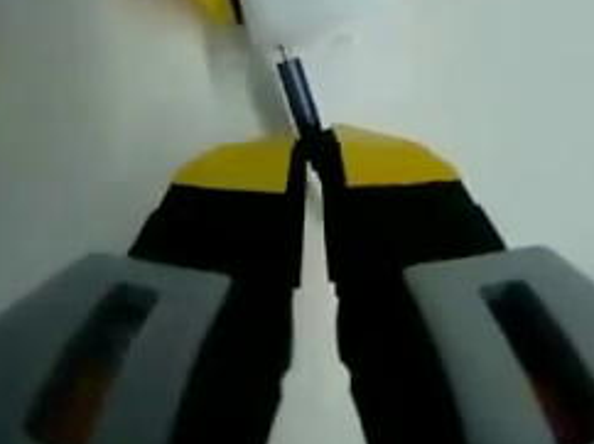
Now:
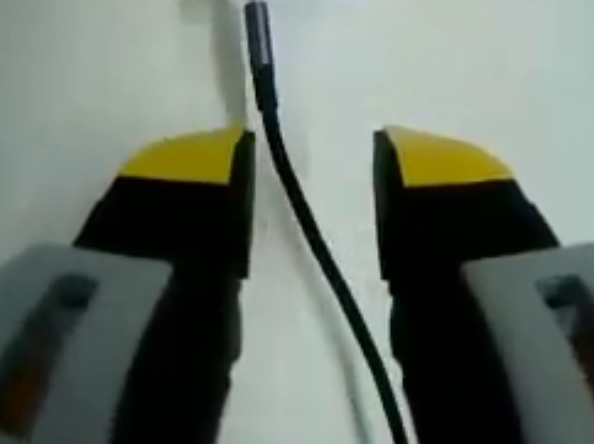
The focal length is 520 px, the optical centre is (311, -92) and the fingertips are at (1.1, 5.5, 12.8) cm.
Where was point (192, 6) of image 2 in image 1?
[220, 59]
